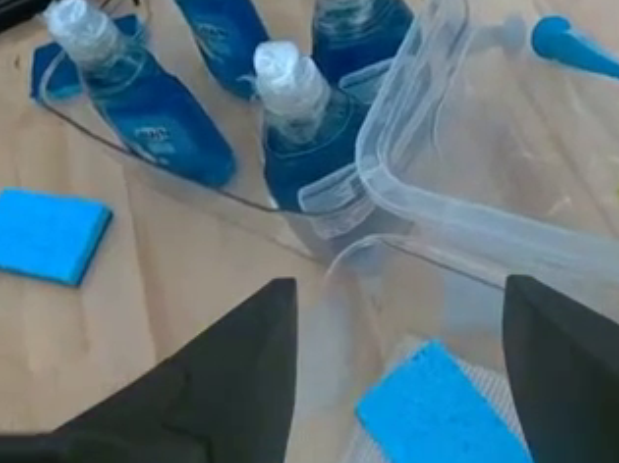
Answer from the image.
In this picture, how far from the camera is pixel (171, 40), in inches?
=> 22.6
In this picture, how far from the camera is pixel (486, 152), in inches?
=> 16.9
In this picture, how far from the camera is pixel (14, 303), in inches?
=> 19.3
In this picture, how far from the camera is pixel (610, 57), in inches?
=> 13.0
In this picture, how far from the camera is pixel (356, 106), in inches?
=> 13.2
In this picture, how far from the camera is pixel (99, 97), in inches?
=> 15.4
